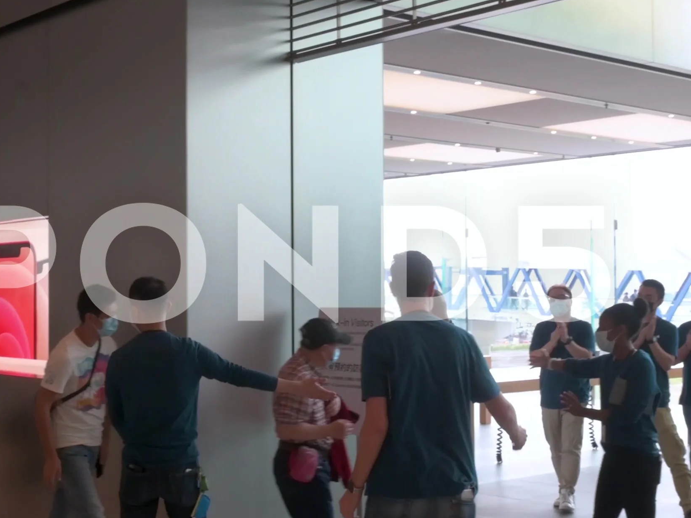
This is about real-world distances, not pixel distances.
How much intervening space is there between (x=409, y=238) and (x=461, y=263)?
0.83m

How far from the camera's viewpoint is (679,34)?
8.68 metres

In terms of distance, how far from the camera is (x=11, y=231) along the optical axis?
7216mm

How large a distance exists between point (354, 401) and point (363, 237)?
3.93ft

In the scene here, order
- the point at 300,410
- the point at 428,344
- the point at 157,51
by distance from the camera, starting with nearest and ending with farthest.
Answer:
the point at 428,344
the point at 300,410
the point at 157,51

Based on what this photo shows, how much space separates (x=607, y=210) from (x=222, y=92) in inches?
359

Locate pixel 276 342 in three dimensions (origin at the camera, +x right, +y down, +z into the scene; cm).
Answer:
(-38, 46, 600)

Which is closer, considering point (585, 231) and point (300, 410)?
point (300, 410)

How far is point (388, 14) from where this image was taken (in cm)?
566

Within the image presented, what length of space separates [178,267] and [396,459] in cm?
235

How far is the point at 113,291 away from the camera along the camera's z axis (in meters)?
6.11

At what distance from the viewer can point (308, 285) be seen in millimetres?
6123

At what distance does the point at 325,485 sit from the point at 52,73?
3236 millimetres

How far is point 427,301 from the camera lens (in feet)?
12.7

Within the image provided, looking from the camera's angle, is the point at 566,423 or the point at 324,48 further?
the point at 566,423

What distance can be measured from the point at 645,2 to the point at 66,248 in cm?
469

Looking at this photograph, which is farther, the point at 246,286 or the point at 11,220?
the point at 11,220

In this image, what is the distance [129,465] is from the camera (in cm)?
435

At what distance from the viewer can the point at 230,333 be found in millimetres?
5801

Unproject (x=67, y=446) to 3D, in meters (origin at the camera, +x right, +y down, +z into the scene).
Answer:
(-1.34, 0.90, 5.21)

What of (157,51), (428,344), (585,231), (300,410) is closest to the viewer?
(428,344)

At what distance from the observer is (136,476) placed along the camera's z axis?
4327 millimetres

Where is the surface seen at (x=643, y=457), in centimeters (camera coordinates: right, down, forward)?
(135, 90, 508)
